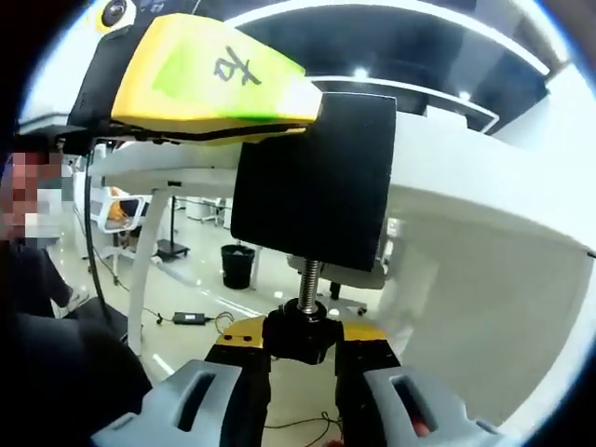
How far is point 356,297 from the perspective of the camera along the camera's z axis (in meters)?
1.390

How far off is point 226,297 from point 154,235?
85.3 centimetres

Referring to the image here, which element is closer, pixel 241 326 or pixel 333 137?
pixel 333 137

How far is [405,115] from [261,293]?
1467 millimetres

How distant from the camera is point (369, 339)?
7.5 centimetres

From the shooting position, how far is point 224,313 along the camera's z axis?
100.8cm

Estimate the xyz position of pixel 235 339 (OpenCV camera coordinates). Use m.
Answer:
(-0.033, 0.054, 0.076)

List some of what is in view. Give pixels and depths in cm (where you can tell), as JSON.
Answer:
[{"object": "black knob", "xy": [303, 335], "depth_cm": 8.1}, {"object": "person", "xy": [36, 279]}, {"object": "threaded screw", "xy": [310, 279], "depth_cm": 8.3}, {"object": "fixture", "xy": [312, 182], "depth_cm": 5.6}]

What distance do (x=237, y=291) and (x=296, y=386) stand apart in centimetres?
88.6

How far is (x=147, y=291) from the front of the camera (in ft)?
3.092

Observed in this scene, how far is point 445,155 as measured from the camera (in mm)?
46

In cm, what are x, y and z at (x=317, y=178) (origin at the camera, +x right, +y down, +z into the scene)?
(0.3, -1.3, 5.6)

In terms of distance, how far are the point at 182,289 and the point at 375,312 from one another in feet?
4.500

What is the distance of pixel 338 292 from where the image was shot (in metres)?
1.112

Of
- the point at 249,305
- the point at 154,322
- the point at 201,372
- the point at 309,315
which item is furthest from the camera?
the point at 249,305

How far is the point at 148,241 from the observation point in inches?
18.95

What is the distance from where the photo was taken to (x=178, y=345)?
2.091 feet

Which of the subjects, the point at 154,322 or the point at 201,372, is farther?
the point at 154,322
